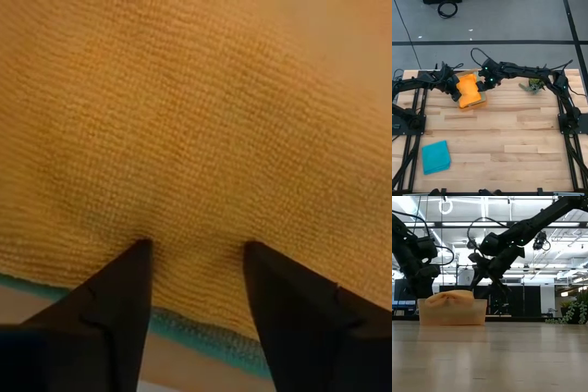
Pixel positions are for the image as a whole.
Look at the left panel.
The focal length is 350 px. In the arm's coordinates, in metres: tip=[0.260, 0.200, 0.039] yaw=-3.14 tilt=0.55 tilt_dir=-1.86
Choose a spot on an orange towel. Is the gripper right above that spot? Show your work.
Orange towel: pixel (181, 130)
Spot straight below the gripper: (205, 261)
Error right in the picture ~ -0.010 m
Error up in the picture ~ 0.038 m
Picture right, in the arm's axes = (cos(yaw), sin(yaw)) = (cos(-3.14), sin(-3.14)) = (-1.000, -0.002)
Picture up, in the arm's axes = (-sin(yaw), cos(yaw)) = (0.002, -1.000)
Move = error right * picture right + error up * picture up = -0.010 * (-1.000, -0.002) + 0.038 * (0.002, -1.000) = (0.010, -0.038) m
Goal = tip + move = (0.260, 0.200) + (0.010, -0.038) = (0.270, 0.162) m
Distance to move = sqrt(0.010**2 + (-0.038)**2) = 0.039 m
Lined up (within 0.02 m)? 0.039 >= 0.02, so no
